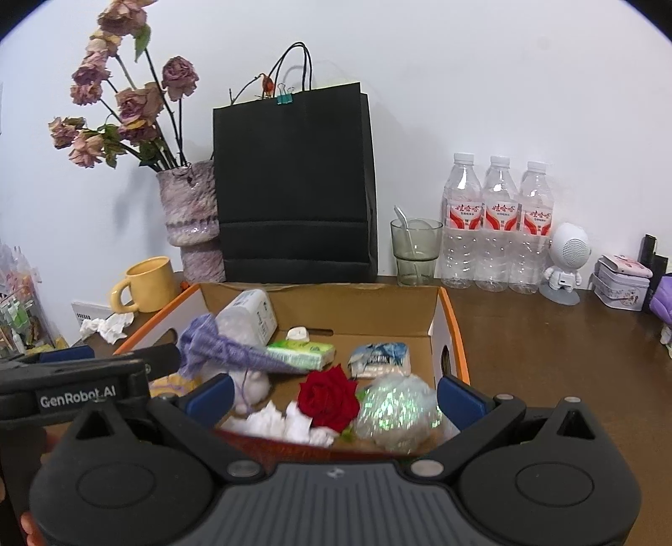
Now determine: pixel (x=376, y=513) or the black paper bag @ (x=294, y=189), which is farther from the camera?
black paper bag @ (x=294, y=189)

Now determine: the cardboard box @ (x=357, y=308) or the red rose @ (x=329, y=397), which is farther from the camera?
cardboard box

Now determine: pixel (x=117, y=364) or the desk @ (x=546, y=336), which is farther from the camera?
desk @ (x=546, y=336)

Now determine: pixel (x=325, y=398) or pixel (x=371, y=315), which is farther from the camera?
pixel (x=371, y=315)

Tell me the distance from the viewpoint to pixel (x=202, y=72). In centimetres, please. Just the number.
46.4

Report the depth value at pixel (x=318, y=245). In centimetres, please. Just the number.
46.5

